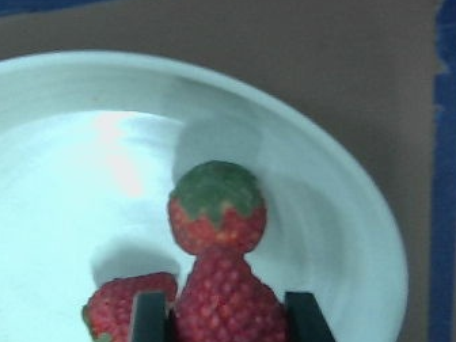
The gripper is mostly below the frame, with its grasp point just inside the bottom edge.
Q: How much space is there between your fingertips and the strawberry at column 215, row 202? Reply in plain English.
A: Measured from the fingertips, the strawberry at column 215, row 202 is 4 cm away.
